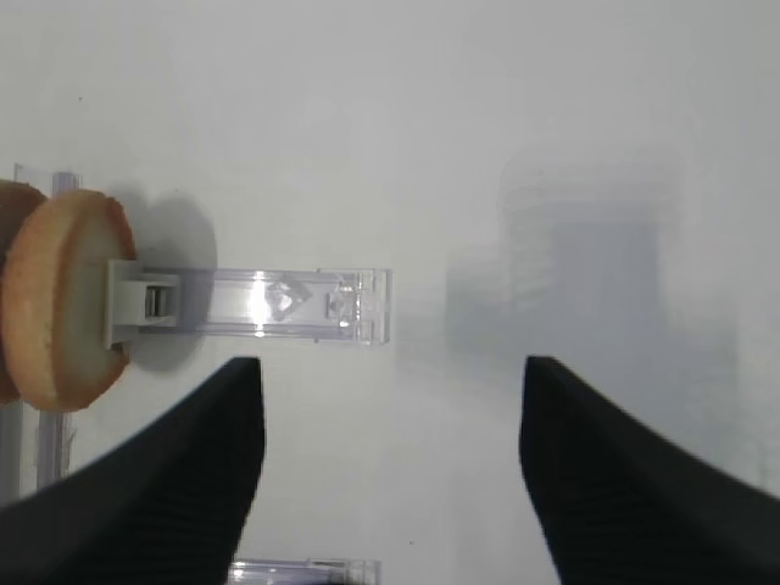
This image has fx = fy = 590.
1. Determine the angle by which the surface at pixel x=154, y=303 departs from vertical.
approx. 1°
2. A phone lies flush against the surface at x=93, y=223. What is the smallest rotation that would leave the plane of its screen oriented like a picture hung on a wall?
approx. 5°
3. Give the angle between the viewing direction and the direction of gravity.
approx. 4°
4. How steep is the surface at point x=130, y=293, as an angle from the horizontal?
approx. 24°
